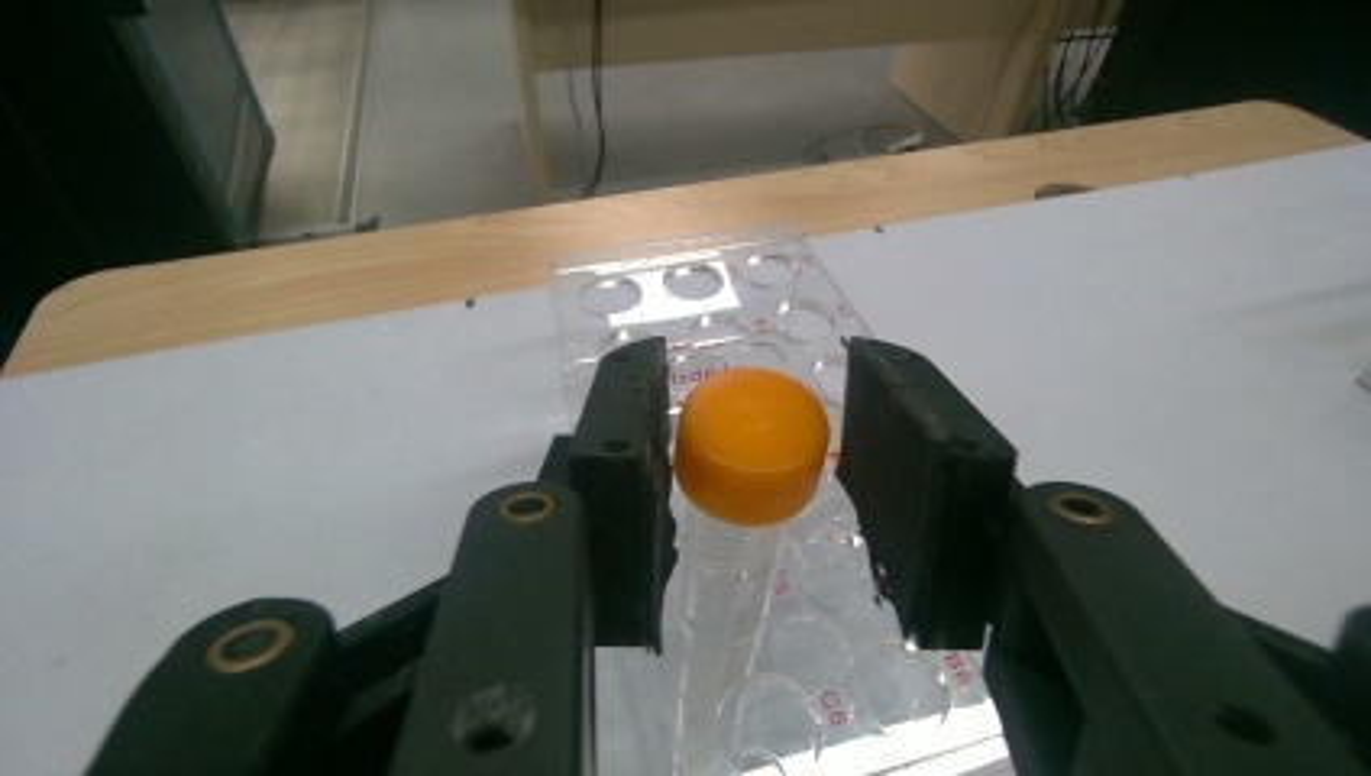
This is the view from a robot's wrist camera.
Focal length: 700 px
1. need width of the orange cap
I need it in meters. Answer in a sentence.
That'd be about 0.018 m.
